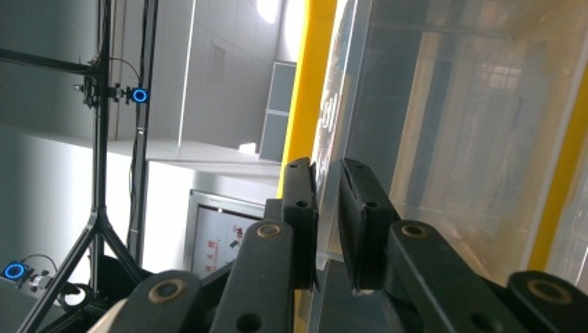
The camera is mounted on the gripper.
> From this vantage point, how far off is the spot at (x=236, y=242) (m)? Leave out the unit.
1.57
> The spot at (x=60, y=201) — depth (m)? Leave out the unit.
1.74
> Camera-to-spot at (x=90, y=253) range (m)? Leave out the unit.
1.39
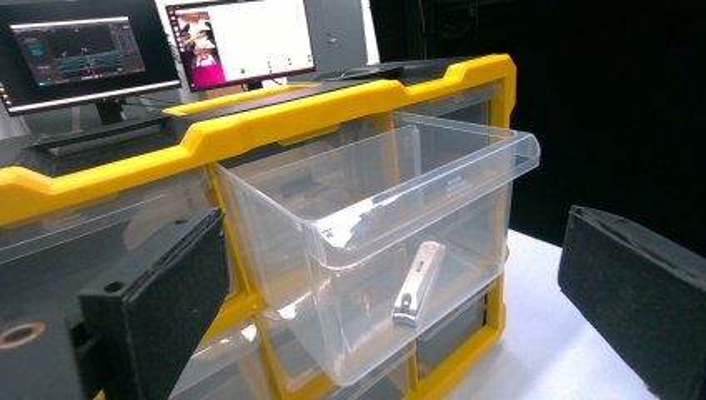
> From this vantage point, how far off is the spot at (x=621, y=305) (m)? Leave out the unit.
0.08
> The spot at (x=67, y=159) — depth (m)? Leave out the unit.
0.17
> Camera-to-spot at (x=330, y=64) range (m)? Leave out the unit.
3.62
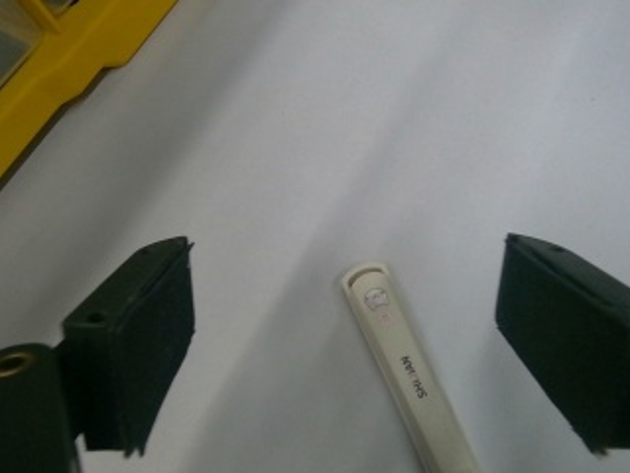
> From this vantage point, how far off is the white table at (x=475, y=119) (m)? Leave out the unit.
0.16
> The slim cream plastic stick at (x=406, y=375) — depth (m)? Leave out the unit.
0.13
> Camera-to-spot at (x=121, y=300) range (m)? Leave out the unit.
0.07
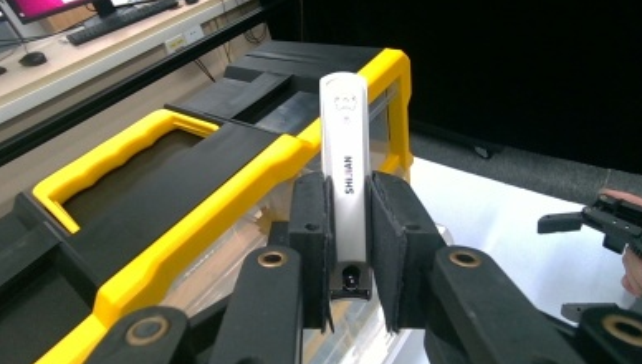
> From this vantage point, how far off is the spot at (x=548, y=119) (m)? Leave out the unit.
1.22
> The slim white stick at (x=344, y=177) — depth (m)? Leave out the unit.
0.11
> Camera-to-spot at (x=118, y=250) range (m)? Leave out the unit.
0.17
